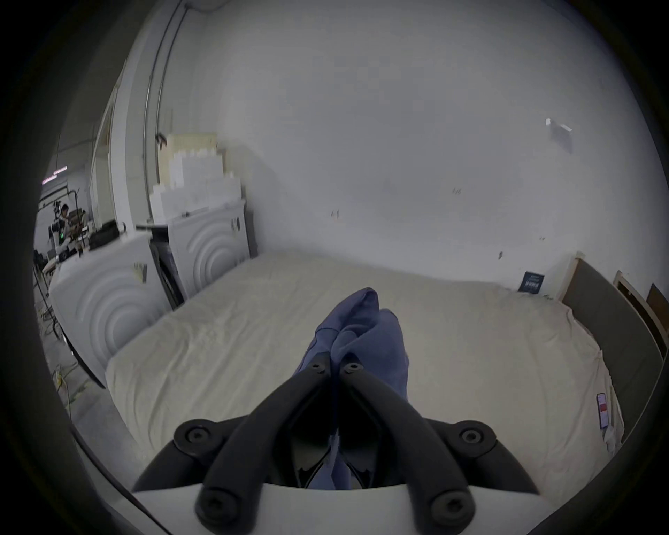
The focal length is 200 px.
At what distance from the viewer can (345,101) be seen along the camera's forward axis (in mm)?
794

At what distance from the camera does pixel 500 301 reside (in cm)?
74.2

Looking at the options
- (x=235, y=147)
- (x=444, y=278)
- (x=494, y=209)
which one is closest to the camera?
(x=494, y=209)

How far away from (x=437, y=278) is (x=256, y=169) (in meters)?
1.310

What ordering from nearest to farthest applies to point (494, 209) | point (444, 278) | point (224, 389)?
point (224, 389), point (494, 209), point (444, 278)

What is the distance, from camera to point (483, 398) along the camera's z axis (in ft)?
1.177

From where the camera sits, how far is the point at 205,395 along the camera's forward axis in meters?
0.376

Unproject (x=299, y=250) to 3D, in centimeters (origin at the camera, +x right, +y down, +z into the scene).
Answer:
(-23.1, -11.1, 125.9)

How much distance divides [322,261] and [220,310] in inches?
23.90

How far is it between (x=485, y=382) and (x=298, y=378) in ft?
2.051

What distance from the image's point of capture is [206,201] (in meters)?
0.912

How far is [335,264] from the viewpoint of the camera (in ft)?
3.544

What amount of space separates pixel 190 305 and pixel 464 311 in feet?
3.829

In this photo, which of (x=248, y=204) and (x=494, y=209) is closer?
(x=494, y=209)

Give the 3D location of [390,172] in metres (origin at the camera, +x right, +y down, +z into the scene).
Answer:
(0.280, -0.485, 0.899)

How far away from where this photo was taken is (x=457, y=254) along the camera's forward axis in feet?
3.087

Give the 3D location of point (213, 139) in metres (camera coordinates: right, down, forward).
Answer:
(-0.812, -0.856, 0.968)

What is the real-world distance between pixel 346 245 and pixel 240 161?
37.50 inches

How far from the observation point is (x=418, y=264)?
41.16 inches

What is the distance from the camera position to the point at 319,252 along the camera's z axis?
123.7 centimetres

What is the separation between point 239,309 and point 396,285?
0.698m

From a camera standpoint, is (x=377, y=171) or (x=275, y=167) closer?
(x=377, y=171)

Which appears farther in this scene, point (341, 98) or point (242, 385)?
point (341, 98)
